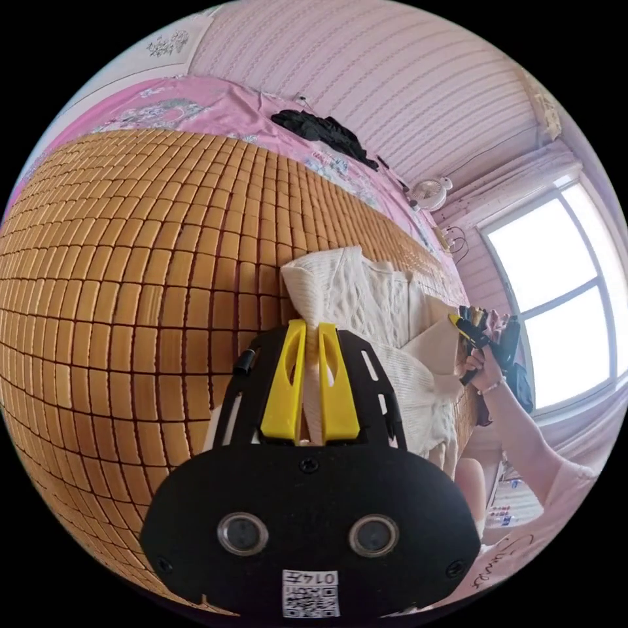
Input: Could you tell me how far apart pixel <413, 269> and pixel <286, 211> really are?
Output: 0.525 meters.
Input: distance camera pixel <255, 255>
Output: 0.250 meters.
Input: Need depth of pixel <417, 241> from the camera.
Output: 0.824 meters.
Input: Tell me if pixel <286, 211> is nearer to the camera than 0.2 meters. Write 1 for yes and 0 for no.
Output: 0
